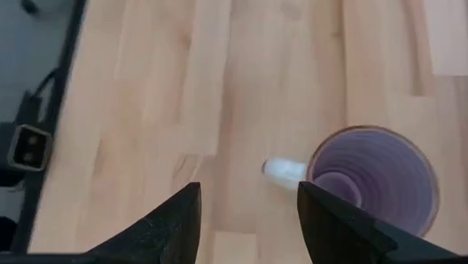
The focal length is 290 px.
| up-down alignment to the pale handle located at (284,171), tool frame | Down 4.2 centimeters |
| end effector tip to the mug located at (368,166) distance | 17.4 centimeters |
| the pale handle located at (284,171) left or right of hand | Right |
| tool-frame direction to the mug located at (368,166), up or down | Down |
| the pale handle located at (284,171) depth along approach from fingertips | 10.4 centimeters |
